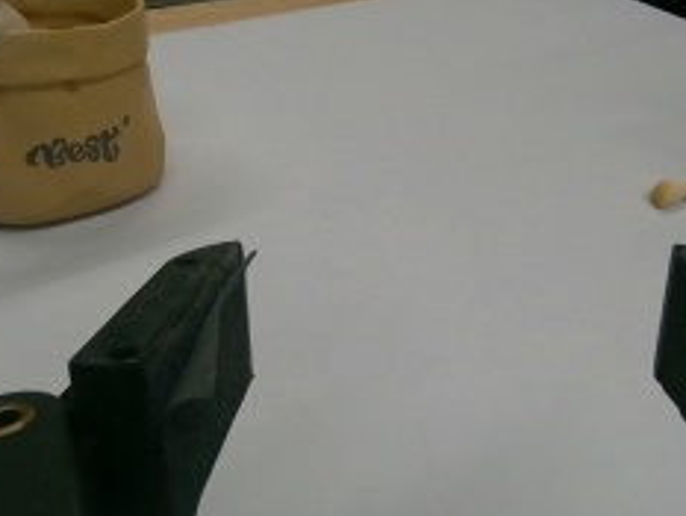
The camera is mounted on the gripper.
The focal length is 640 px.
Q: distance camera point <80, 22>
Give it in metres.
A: 0.28 metres
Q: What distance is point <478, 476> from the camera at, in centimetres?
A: 19 centimetres
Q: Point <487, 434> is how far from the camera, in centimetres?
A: 20 centimetres
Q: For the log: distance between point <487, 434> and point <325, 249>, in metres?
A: 0.10 metres
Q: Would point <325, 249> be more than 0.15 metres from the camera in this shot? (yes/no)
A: Yes
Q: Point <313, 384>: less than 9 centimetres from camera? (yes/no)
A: No
